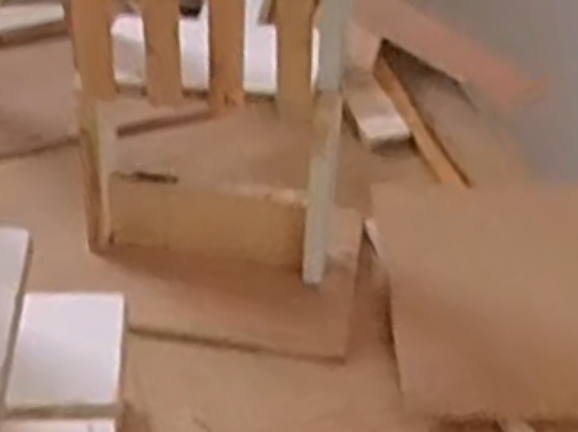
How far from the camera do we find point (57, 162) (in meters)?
1.066

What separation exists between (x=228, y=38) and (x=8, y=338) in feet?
0.968

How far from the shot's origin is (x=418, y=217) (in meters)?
1.032

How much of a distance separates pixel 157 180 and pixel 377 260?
0.711 ft

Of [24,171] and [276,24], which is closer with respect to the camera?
[276,24]

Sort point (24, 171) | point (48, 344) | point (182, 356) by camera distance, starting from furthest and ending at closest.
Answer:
point (24, 171)
point (182, 356)
point (48, 344)

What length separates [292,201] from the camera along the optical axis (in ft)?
3.089

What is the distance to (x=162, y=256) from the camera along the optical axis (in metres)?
0.991

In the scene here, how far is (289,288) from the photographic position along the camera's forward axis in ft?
3.226

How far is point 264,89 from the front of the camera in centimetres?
80.6

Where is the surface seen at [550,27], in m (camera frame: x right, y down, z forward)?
(0.461, -0.334, 1.922)

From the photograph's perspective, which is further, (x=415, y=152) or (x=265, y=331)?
(x=415, y=152)

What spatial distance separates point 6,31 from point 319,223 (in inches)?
14.43

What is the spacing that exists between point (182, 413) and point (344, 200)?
27.6 centimetres

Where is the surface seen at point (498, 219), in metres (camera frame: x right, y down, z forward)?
(0.198, 0.003, 1.036)

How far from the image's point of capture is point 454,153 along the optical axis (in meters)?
1.125

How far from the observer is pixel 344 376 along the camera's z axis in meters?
0.883

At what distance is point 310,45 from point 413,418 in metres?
0.309

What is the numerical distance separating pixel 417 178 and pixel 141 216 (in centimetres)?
27.8

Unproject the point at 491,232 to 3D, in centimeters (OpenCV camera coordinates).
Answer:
(18.9, 1.5, 102.4)

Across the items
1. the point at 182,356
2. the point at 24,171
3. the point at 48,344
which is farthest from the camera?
the point at 24,171

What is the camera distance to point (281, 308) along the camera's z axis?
98.4 cm

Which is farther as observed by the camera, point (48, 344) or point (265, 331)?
point (265, 331)
